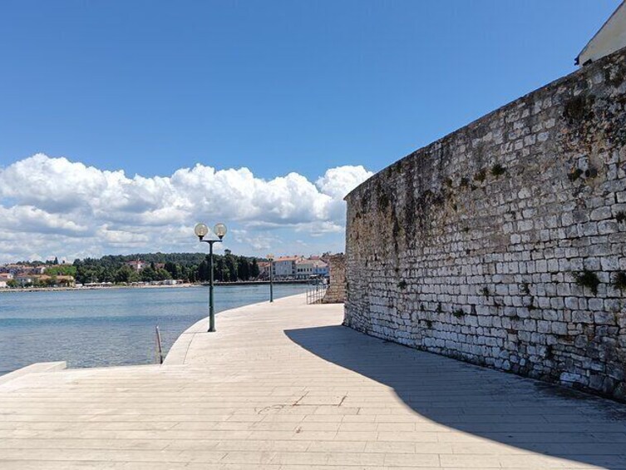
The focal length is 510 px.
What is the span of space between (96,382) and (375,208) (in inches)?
315

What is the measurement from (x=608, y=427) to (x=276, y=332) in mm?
11136

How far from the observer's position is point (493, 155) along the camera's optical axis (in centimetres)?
847

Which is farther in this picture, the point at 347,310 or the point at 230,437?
the point at 347,310

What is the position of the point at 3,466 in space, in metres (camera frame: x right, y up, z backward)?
(-2.88, -2.15, -4.80)

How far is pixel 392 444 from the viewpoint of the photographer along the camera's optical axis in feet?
16.0

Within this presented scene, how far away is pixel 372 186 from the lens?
45.6 feet

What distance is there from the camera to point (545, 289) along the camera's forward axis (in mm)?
7280

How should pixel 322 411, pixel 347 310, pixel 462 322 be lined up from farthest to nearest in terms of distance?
pixel 347 310 > pixel 462 322 > pixel 322 411

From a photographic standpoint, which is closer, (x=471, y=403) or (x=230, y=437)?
(x=230, y=437)

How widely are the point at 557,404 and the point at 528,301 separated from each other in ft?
6.46

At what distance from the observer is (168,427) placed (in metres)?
5.85

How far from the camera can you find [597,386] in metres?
6.29

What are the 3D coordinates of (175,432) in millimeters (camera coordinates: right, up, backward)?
(-1512, -2175, -5647)

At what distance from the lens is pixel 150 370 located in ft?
31.8

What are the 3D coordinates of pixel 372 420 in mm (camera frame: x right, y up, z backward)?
(678, -2095, -5727)

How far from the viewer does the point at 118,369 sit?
9.82m

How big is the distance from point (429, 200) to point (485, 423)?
5.91 meters

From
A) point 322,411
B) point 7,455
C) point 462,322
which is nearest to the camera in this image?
point 7,455

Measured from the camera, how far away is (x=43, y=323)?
38.7 m

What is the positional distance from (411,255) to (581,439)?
7.04 m

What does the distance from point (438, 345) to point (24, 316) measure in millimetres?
48386
